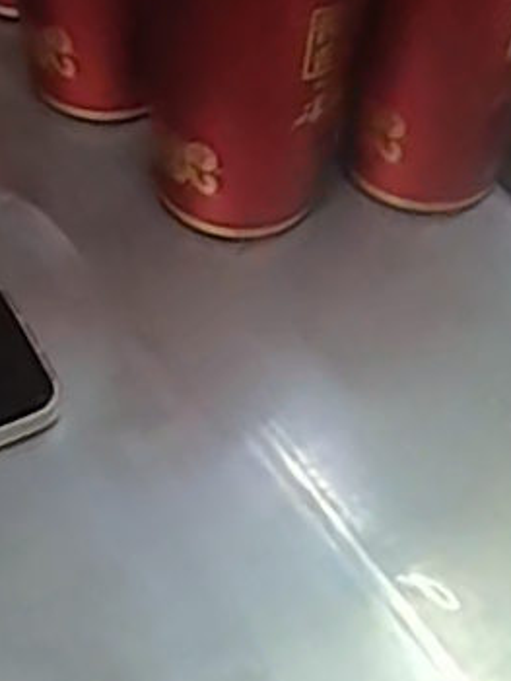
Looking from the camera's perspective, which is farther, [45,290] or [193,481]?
[45,290]

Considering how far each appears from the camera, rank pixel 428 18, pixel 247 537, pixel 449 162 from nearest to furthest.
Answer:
pixel 247 537, pixel 428 18, pixel 449 162

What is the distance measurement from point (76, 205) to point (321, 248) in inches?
4.45

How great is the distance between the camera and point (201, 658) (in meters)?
0.363

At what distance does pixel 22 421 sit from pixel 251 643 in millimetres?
114

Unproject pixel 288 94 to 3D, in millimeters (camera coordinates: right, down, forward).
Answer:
(13, -95, 416)

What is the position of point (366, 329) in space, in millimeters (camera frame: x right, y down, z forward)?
(47, -5, 474)

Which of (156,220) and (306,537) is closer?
(306,537)

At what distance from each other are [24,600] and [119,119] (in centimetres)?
24.0

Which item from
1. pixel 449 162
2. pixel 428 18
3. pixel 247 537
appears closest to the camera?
pixel 247 537

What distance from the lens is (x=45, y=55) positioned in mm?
502

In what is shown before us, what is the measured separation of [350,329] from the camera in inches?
18.57

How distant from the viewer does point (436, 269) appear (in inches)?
19.42

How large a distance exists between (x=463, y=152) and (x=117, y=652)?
25.3 centimetres

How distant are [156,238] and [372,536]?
0.541ft

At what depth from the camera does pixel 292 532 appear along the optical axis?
395 mm

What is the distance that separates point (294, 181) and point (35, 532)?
0.178 m

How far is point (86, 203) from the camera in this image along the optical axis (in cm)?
49.0

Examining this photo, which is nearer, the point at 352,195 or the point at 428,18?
the point at 428,18

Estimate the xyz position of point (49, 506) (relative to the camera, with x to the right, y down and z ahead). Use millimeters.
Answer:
(-74, 59, 390)

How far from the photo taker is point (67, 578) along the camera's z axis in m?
0.376

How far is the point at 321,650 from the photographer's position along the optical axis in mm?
366

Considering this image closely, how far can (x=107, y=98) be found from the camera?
50.6cm
